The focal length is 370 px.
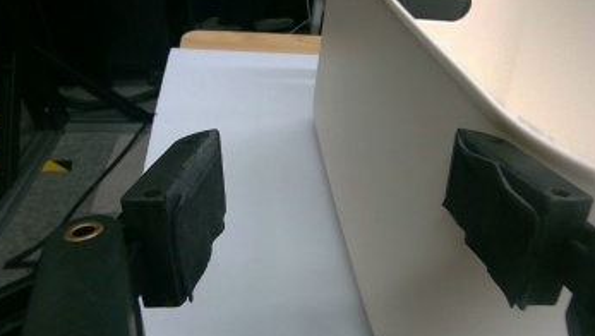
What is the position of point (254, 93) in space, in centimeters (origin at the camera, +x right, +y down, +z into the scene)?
(-4.1, -7.2, 36.0)

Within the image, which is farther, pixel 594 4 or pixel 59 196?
pixel 59 196

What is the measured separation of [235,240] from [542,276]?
0.607 ft

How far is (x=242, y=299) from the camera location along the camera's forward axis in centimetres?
20.5

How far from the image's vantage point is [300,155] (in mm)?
298

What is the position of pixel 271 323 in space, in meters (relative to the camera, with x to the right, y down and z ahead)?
(-0.013, 0.082, 0.197)

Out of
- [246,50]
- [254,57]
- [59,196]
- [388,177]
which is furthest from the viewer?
[59,196]

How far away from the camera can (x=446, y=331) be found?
123 mm

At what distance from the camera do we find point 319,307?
0.206 metres

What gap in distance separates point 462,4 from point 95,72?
1.404 meters

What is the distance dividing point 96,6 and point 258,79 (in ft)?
3.802

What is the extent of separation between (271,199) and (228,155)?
5.6cm

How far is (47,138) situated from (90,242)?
4.599ft

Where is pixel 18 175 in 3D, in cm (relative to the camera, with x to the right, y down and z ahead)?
(-80.6, 2.2, 109.5)

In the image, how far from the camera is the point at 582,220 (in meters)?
0.067

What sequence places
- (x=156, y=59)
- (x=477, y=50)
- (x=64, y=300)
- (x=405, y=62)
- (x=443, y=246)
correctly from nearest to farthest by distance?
(x=64, y=300), (x=443, y=246), (x=405, y=62), (x=477, y=50), (x=156, y=59)

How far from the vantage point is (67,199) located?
1051mm

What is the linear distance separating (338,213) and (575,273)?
0.603ft

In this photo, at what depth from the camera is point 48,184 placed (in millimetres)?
1087

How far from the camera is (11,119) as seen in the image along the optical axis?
1101 mm

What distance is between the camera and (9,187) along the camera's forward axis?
1046 millimetres

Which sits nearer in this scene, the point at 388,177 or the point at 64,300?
the point at 64,300

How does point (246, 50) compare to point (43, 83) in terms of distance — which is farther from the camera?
point (43, 83)
